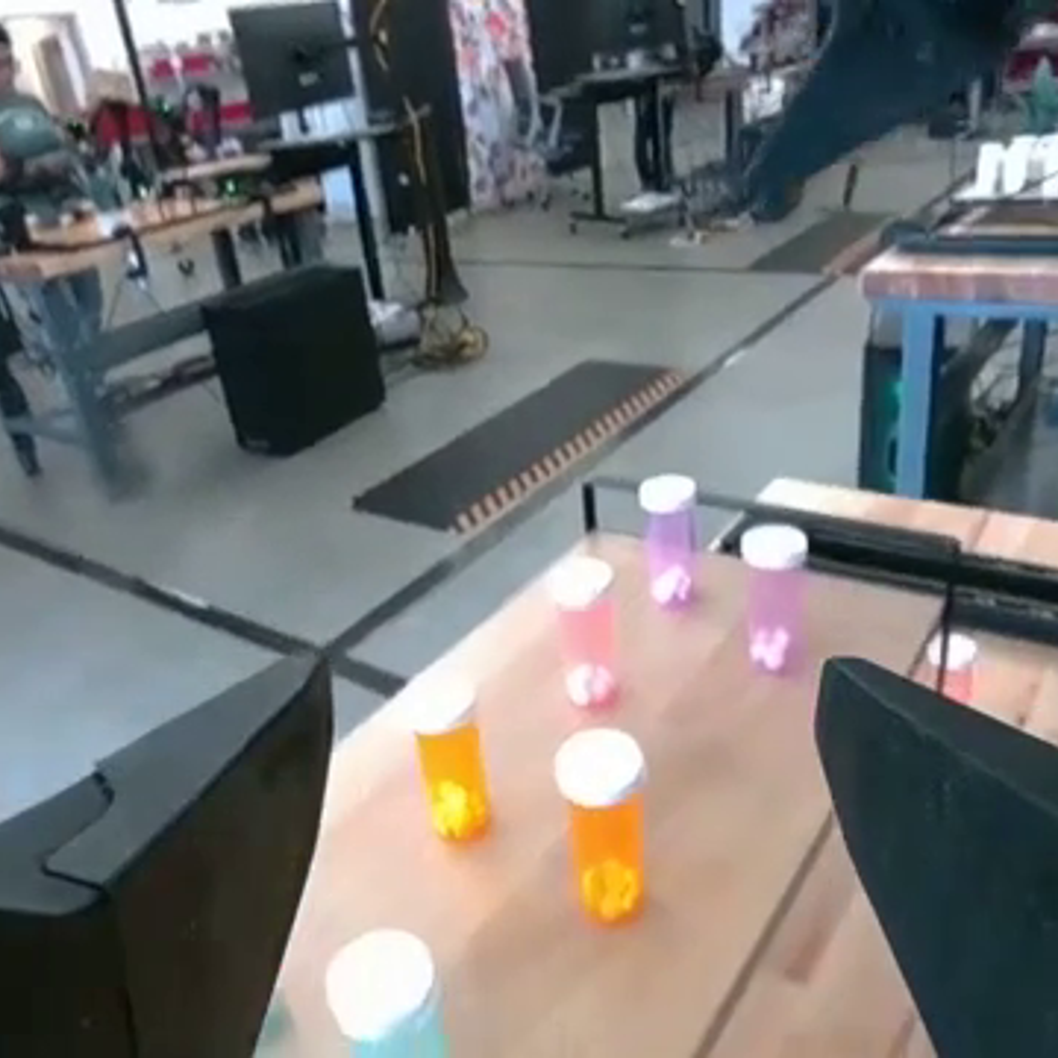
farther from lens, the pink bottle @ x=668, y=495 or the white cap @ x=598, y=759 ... The pink bottle
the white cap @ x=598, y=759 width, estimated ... 2.7 centimeters
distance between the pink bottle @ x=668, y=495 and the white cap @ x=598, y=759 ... 19.5 centimeters
